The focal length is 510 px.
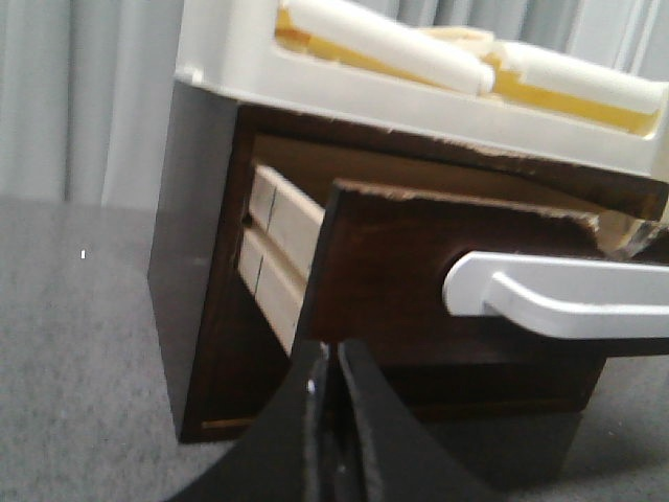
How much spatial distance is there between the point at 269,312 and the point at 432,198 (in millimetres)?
91

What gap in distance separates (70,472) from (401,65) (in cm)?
28.7

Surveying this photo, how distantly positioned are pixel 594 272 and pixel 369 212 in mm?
127

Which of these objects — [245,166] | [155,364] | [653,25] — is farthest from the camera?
[653,25]

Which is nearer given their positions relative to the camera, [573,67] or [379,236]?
[379,236]

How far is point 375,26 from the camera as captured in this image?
282 millimetres

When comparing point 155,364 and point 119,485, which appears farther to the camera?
point 155,364

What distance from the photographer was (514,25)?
93.9cm

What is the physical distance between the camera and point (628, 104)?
1.211 ft

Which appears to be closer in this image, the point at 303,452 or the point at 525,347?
the point at 303,452

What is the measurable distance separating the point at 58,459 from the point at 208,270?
0.435 feet

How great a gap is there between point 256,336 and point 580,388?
0.977 feet

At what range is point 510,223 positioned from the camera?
0.721ft

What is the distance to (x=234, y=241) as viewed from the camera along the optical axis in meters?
0.275

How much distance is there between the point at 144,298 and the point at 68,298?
6.3 cm

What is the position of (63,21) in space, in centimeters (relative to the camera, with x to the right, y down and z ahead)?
(-34.1, -26.1, 65.2)

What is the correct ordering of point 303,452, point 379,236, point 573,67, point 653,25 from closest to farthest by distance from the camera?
point 303,452 < point 379,236 < point 573,67 < point 653,25

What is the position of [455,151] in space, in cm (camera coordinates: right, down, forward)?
(7.3, -4.8, 31.3)

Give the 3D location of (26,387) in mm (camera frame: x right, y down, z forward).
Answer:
(-198, 101, 335)

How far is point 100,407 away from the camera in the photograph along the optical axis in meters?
0.330

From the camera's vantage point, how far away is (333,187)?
18.4 cm

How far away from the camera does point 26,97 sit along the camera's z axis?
655mm

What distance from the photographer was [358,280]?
0.646ft
